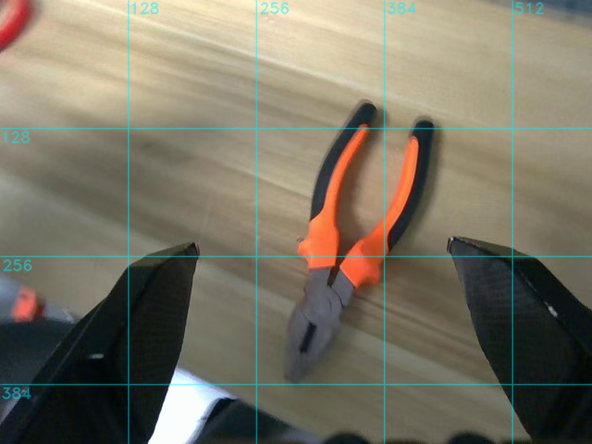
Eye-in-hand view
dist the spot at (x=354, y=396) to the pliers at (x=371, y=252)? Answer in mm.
68
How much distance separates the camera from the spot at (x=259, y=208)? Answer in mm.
206
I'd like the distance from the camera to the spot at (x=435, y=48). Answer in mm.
230
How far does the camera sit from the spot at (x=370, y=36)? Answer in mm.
235
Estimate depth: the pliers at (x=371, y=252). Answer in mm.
176
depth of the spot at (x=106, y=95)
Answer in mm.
233
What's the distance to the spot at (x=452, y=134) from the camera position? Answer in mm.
210
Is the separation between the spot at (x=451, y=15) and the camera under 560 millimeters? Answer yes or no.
yes
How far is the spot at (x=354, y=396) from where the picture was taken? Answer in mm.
172
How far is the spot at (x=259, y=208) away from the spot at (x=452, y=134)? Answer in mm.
119
